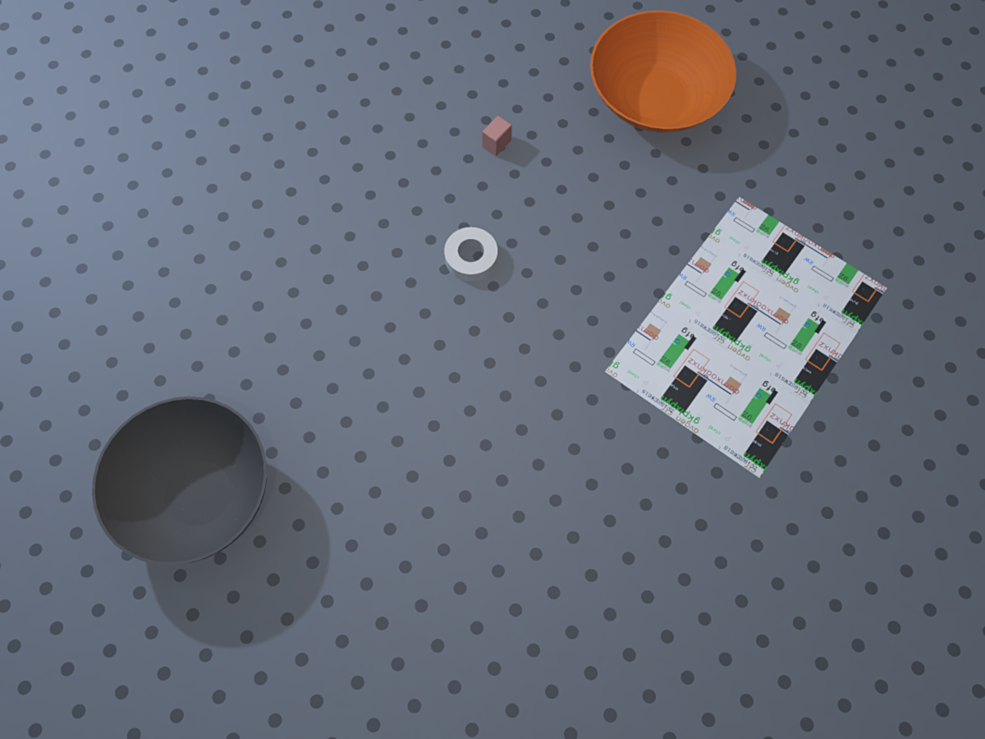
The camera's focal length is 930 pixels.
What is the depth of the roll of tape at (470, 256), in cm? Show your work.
Actual size ≈ 6.8 cm
Endpoints: (470, 227), (470, 281)
Apparent size = 281 − 227 = 54 px
Distance from the camera = focal length × actual size / apparent size = 930 × 6.8 / 54 = 117.1 cm
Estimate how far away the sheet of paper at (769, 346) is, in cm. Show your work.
Actual size ≈ 20.8 cm
Endpoints: (675, 281), (822, 382)
Apparent size = √((822 − 675)² + (382 − 281)²) = 178 px
Distance from the camera = focal length × actual size / apparent size = 930 × 20.8 / 178 = 108.7 cm
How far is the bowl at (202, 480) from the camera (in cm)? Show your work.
Actual size ≈ 17.6 cm
Endpoints: (93, 480), (266, 480)
Apparent size = 266 − 93 = 173 px
Distance from the camera = focal length × actual size / apparent size = 930 × 17.6 / 173 = 94.6 cm
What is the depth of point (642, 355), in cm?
109.0
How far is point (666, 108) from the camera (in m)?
1.214
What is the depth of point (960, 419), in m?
1.065
